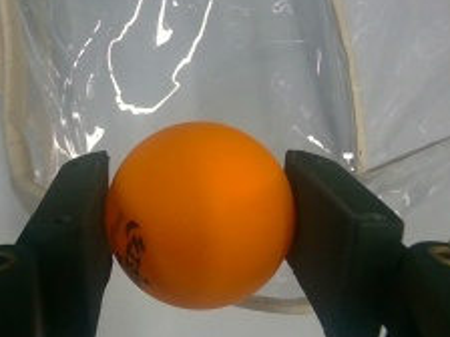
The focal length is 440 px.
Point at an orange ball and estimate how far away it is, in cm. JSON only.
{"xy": [199, 201], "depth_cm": 8.3}
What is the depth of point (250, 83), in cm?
34.3
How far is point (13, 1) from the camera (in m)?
0.128
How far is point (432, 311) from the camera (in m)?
0.061
